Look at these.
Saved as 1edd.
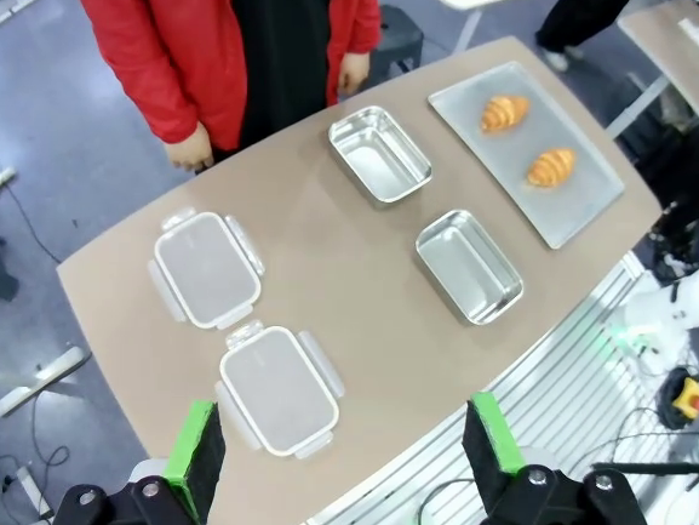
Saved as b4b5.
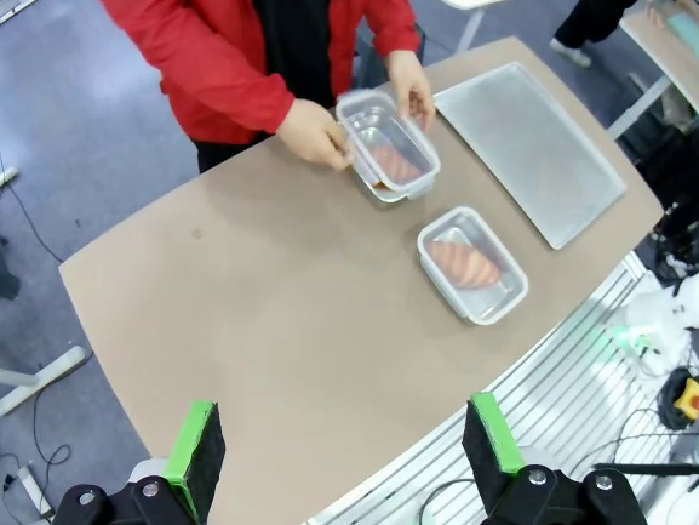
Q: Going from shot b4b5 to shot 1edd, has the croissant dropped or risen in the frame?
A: risen
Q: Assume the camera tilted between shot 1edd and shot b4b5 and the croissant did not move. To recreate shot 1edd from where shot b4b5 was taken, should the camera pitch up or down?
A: down
